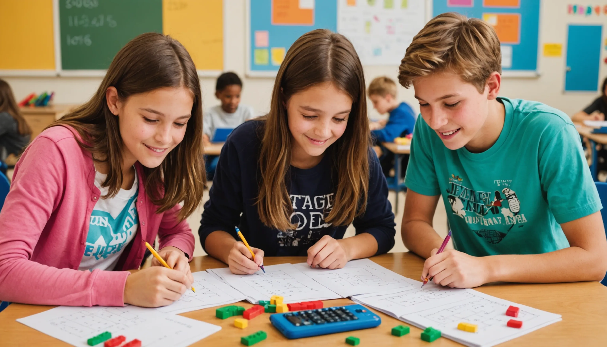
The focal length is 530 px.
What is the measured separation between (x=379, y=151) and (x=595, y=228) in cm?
350

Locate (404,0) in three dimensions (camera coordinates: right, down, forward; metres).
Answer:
(1.07, -1.83, 5.62)

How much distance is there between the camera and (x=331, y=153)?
1.47 m

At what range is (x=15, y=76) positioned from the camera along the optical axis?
530 cm

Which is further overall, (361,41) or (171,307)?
(361,41)

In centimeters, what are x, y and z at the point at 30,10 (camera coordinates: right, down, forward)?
(-267, -160, 520)

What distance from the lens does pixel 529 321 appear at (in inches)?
37.1

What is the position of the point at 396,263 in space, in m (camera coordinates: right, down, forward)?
(0.23, 0.22, 1.32)

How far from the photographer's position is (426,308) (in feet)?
3.31

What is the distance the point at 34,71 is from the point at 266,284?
16.6 feet

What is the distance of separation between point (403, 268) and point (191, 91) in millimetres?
657

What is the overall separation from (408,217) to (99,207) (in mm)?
801

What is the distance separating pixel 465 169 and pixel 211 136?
3.41m

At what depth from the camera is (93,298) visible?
3.23 ft

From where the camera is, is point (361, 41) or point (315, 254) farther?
point (361, 41)

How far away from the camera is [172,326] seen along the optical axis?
0.91 meters

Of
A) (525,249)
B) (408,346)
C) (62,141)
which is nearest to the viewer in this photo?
(408,346)

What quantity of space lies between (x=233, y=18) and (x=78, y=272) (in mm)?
4758

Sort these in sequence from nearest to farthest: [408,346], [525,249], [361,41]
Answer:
[408,346]
[525,249]
[361,41]

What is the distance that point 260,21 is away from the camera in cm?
547

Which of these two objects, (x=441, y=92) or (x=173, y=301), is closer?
(x=173, y=301)

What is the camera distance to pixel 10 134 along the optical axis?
437 centimetres

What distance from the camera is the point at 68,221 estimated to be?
3.84 feet
